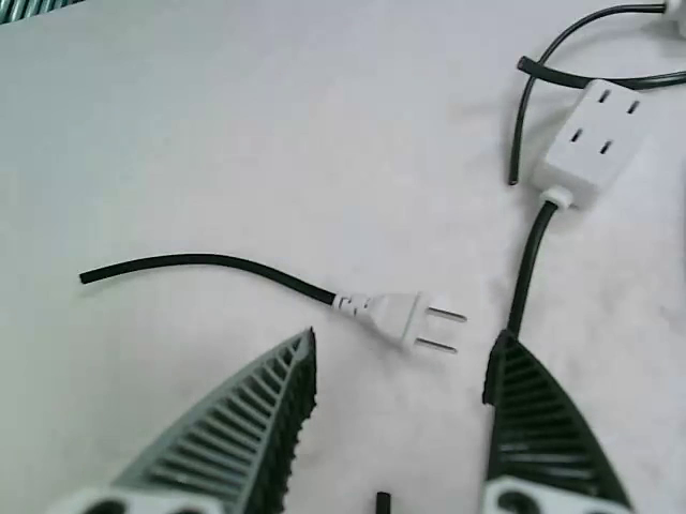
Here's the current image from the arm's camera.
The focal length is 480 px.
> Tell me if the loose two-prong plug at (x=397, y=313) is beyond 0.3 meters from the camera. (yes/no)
No
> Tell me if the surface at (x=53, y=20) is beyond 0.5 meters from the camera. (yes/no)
No
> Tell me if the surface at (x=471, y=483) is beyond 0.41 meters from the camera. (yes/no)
No
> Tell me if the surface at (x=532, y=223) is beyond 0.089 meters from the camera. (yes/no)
Yes
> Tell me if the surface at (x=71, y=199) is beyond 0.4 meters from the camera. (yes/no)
No
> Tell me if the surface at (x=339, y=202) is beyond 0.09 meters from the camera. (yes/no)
Yes
